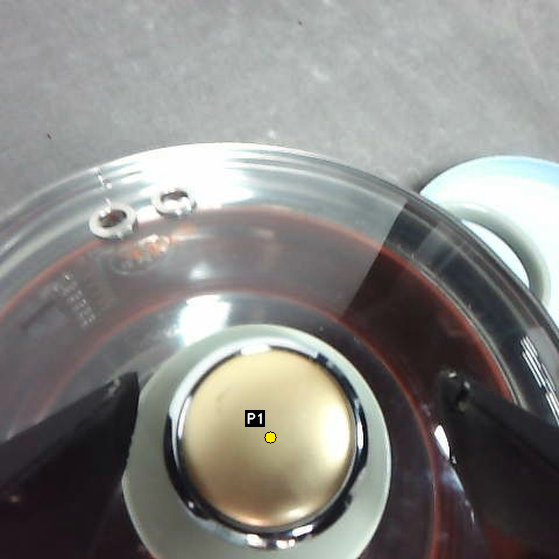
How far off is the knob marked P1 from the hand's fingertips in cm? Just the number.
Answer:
1.8
